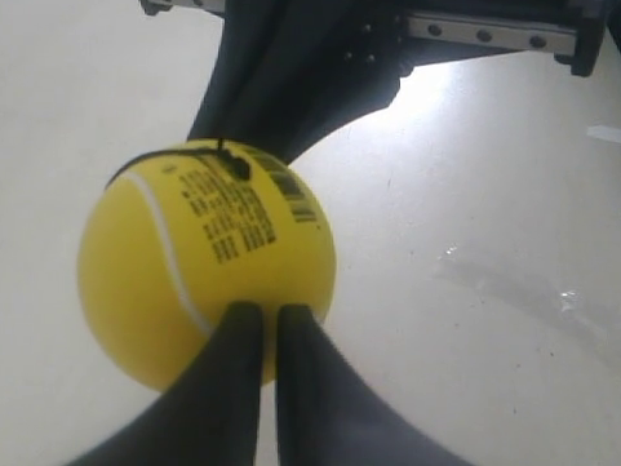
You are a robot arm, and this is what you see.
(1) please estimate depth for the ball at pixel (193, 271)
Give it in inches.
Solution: Somewhere near 4.8 inches.
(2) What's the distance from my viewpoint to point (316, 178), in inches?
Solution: 14.7 inches, roughly.
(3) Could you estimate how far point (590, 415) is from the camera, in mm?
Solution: Around 285 millimeters.
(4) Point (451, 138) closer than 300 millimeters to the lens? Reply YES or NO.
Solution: NO
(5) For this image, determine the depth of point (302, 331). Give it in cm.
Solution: About 10.1 centimeters.
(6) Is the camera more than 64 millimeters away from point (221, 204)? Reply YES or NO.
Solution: YES
